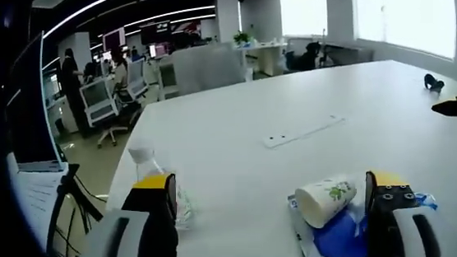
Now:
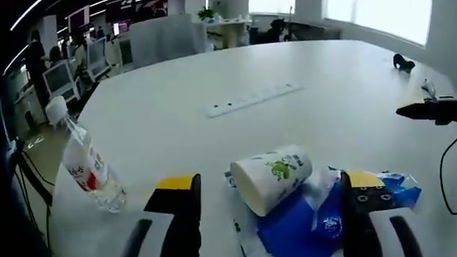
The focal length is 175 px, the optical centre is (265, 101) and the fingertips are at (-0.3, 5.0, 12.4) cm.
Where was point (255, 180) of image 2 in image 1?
[319, 201]
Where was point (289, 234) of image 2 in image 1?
[338, 240]
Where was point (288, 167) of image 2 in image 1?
[341, 191]
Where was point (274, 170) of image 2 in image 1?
[331, 194]
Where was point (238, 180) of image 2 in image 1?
[302, 202]
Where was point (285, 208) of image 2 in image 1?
[335, 222]
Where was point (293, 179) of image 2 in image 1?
[343, 200]
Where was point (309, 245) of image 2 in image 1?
[351, 248]
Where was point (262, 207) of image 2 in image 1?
[320, 221]
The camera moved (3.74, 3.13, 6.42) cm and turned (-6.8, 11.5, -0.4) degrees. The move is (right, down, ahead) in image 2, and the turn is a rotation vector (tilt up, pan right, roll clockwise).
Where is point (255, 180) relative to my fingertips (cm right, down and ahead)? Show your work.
Match in image 1: (319, 201)
Lens distortion: too large to triangulate
Estimated depth ≈ 15.7 cm
Right of the camera ≈ -0.9 cm
Down from the camera ≈ 7.6 cm
Offset = (right, down, depth) − fingertips = (-0.9, 7.6, 15.7) − (-0.3, 5.0, 12.4) = (-0.6, 2.6, 3.3) cm
Is that point where the fingertips would close? no
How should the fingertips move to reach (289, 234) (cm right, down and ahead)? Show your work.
Match in image 1: (338, 240)
Lens distortion: too large to triangulate
Estimated depth ≈ 15.2 cm
Right of the camera ≈ 2.7 cm
Down from the camera ≈ 14.7 cm
Offset = (right, down, depth) − fingertips = (2.7, 14.7, 15.2) − (-0.3, 5.0, 12.4) = (3.0, 9.7, 2.8) cm
Is that point where the fingertips would close? no
